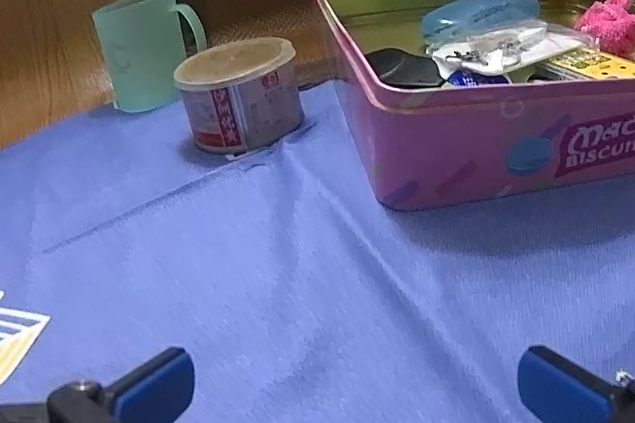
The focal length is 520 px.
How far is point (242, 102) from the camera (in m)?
0.32
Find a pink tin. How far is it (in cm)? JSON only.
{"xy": [429, 147], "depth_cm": 24.9}
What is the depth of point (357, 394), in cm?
19.3
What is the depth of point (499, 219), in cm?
26.5
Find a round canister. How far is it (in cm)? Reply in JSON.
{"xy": [239, 93], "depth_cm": 31.0}
